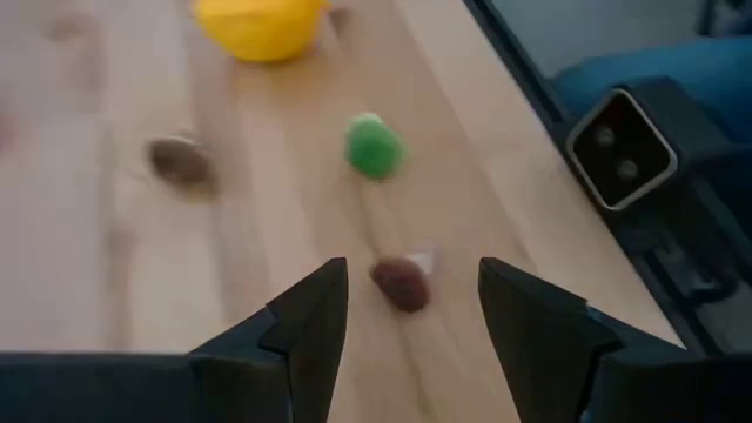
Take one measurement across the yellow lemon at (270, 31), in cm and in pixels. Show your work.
True size ~ 6.2 cm
Opposite edges: (203, 31), (316, 31)
Size in pixels = 316 - 203 = 113 px
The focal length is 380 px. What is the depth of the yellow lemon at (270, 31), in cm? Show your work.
Depth = focal length * true size / size in pixels = 380 * 6.2 / 113 = 20.8 cm
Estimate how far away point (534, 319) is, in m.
0.077
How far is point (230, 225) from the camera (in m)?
0.185
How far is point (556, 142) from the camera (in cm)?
20.8
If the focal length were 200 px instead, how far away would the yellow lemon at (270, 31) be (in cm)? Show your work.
Depth = focal length * true size / size in pixels = 200 * 6.2 / 113 = 11.0 cm
